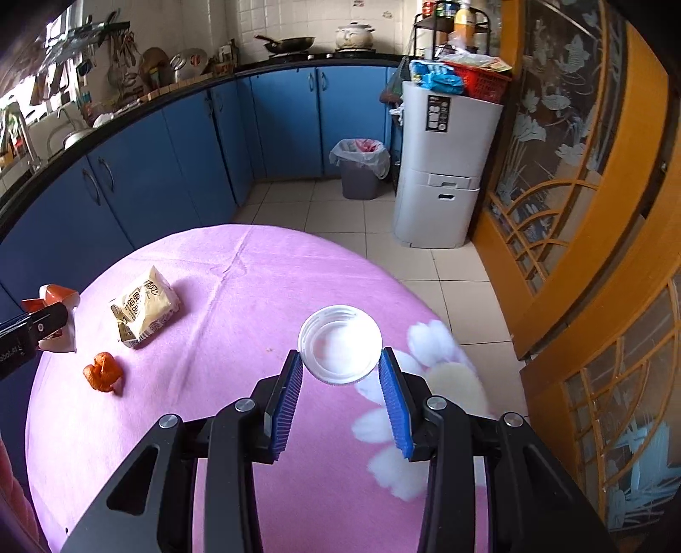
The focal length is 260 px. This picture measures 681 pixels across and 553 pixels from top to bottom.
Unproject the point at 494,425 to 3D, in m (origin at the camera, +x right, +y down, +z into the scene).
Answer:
(0.050, 0.045, 0.066)

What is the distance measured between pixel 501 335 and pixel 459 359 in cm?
83.9

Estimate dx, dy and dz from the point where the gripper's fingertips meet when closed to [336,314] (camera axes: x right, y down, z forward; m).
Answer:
(-0.003, -0.023, 0.009)

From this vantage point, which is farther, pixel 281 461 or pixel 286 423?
pixel 281 461

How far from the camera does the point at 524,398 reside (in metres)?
0.67

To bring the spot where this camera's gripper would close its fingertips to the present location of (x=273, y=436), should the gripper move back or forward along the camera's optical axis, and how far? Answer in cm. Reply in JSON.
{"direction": "back", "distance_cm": 6.4}

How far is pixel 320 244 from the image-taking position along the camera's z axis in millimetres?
264

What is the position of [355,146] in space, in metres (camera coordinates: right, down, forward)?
(0.083, -0.796, 1.309)

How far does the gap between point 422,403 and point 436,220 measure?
1.07 metres

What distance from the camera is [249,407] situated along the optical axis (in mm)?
72

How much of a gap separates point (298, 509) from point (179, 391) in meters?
0.12

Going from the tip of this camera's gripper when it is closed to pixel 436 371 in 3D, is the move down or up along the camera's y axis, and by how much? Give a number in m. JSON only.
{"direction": "down", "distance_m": 0.023}

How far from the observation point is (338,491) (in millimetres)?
125

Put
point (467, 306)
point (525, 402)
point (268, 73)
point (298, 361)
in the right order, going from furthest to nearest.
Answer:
1. point (268, 73)
2. point (467, 306)
3. point (525, 402)
4. point (298, 361)

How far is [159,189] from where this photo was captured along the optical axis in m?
0.68

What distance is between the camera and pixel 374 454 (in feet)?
0.46

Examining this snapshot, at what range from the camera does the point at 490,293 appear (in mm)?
960

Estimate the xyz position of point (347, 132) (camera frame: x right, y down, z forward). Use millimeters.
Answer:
(41, -890, 1304)

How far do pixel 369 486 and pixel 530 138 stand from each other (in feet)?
3.31

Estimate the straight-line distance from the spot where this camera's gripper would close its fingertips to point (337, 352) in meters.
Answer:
0.005

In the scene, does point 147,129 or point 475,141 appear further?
point 475,141

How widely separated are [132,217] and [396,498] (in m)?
0.86

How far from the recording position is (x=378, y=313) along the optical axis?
8.22 inches

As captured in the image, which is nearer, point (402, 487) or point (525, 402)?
point (402, 487)

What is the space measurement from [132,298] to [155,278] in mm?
32

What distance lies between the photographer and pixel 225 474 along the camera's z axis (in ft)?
0.15

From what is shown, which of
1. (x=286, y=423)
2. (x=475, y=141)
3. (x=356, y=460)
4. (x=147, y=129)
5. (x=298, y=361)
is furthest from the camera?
(x=475, y=141)
